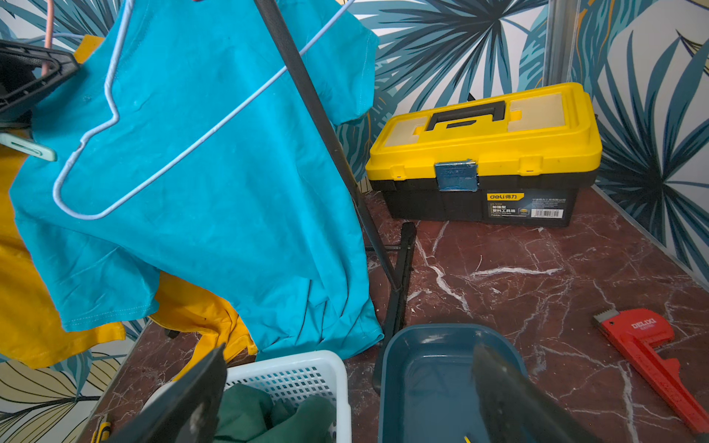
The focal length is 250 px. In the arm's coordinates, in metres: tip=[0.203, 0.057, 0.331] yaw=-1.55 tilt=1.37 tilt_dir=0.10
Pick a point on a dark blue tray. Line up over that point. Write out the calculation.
Dark blue tray: at (429, 409)
Going straight down, the gripper lands: below the picture
Offset right in the picture ≈ -0.013 m
Offset up in the picture ≈ 0.067 m
Picture right, in the arm's axes = (cos(yaw), sin(yaw)) = (cos(-1.55), sin(-1.55)) = (0.021, -1.000)
Picture up, in the arm's axes = (-sin(yaw), cos(yaw)) = (1.000, 0.021)
Move = offset right × picture right + offset up × picture up = -0.013 × (0.021, -1.000) + 0.067 × (1.000, 0.021) = (0.067, 0.014) m
New position = tip + move = (0.203, 0.057) + (0.067, 0.014) = (0.270, 0.071) m
Length of the move = √(0.067² + 0.014²) = 0.068 m
Lined up to begin with (within 0.02 m)? 0.068 ≥ 0.02, so no
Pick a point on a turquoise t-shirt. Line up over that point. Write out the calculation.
Turquoise t-shirt: at (245, 222)
Going straight down, the gripper lands: below the picture
Offset right in the picture ≈ -0.202 m
Offset up in the picture ≈ 0.247 m
Picture right, in the arm's axes = (cos(yaw), sin(yaw)) = (cos(-1.55), sin(-1.55)) = (0.021, -1.000)
Picture up, in the arm's axes = (-sin(yaw), cos(yaw)) = (1.000, 0.021)
Move = offset right × picture right + offset up × picture up = -0.202 × (0.021, -1.000) + 0.247 × (1.000, 0.021) = (0.243, 0.207) m
New position = tip + move = (0.203, 0.057) + (0.243, 0.207) = (0.446, 0.264) m
Length of the move = √(0.243² + 0.207²) = 0.319 m
Lined up to begin with (within 0.02 m)? 0.319 ≥ 0.02, so no
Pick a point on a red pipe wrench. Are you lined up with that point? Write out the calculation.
Red pipe wrench: at (636, 329)
Going straight down, the gripper lands: below the picture
Offset right in the picture ≈ 0.247 m
Offset up in the picture ≈ 0.114 m
Picture right, in the arm's axes = (cos(yaw), sin(yaw)) = (cos(-1.55), sin(-1.55)) = (0.021, -1.000)
Picture up, in the arm's axes = (-sin(yaw), cos(yaw)) = (1.000, 0.021)
Move = offset right × picture right + offset up × picture up = 0.247 × (0.021, -1.000) + 0.114 × (1.000, 0.021) = (0.119, -0.245) m
New position = tip + move = (0.203, 0.057) + (0.119, -0.245) = (0.322, -0.188) m
Length of the move = √(0.119² + (-0.245)²) = 0.272 m
Lined up (within 0.02 m)? 0.272 ≥ 0.02, so no
